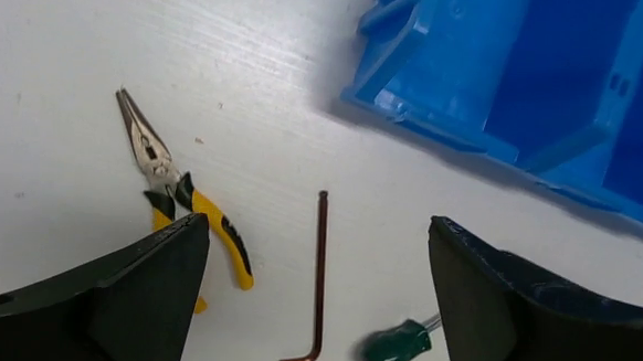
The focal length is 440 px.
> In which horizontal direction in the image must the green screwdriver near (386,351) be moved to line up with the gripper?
left
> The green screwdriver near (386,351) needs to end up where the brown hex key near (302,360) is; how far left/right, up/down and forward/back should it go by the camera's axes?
left by 6.8 cm, then down by 1.0 cm, then forward by 0.6 cm
